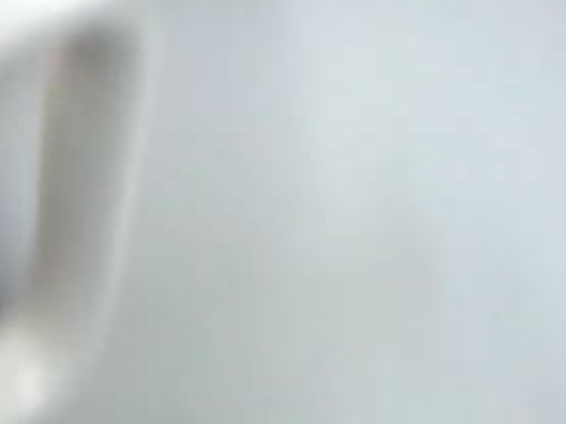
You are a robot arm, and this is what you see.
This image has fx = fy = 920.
1. Of the two, pixel x=449, y=27 and pixel x=512, y=416, which is closest to the camera?
pixel x=512, y=416
2. Of the two, pixel x=15, y=285 and pixel x=406, y=65, which is closest to the camera?
pixel x=15, y=285
3. Say the depth of pixel x=542, y=264. (in centimeters)
approx. 18.9 cm
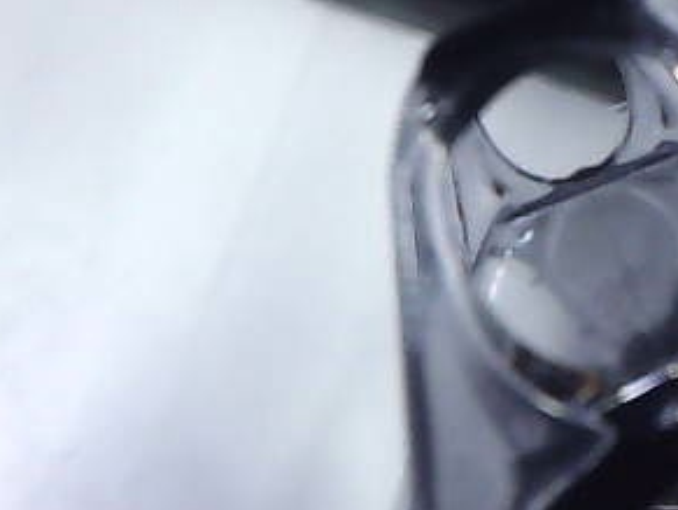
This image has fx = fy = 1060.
4. Of the two, pixel x=285, y=87 and pixel x=492, y=5, which is closest to the camera?
pixel x=492, y=5
5. Say the depth of pixel x=306, y=157. (in centimeters)
approx. 35.1 cm
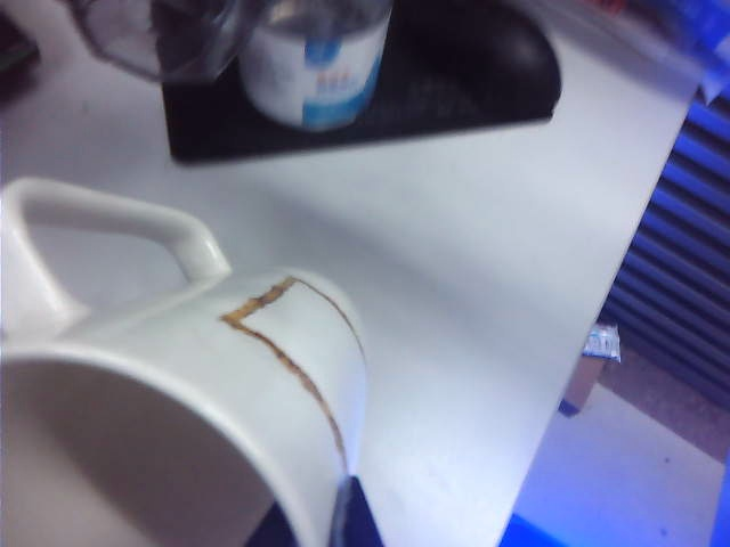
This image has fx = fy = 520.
6. Of the two, pixel x=374, y=108 and pixel x=342, y=47, which is closest to the camera?
pixel x=342, y=47
7. Say the depth of pixel x=253, y=237. (in centimeters)
approx. 28.2 cm
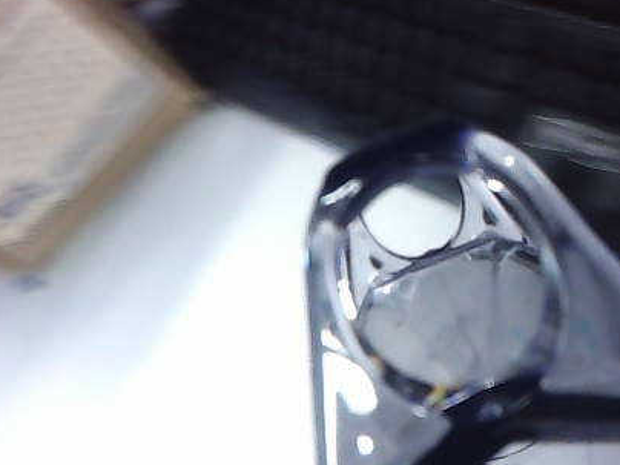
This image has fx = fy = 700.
8. Of the two, pixel x=410, y=223 and pixel x=80, y=461, which is closest to the camera?
pixel x=410, y=223
9. Say the depth of pixel x=137, y=60. (in centimeters)
approx. 46.8 cm
